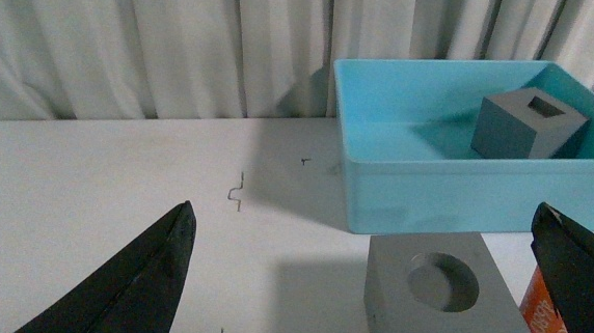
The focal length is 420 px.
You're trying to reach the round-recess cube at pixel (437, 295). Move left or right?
For alignment with the round-recess cube at pixel (437, 295), the direction of travel is right.
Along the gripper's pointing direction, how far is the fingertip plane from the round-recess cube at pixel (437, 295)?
The approach-axis offset between the TCP and the round-recess cube at pixel (437, 295) is 0.118m.
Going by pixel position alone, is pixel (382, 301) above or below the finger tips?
Pixel (382, 301) appears below the finger tips in the photo.
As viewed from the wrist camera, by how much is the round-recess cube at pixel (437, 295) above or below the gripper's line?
In the end effector frame, the vertical misalignment between the approach axis and the round-recess cube at pixel (437, 295) is 0.191m down.
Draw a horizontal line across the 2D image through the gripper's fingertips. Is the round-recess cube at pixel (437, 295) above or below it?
The round-recess cube at pixel (437, 295) appears below the gripper's fingertips in the 2D image.
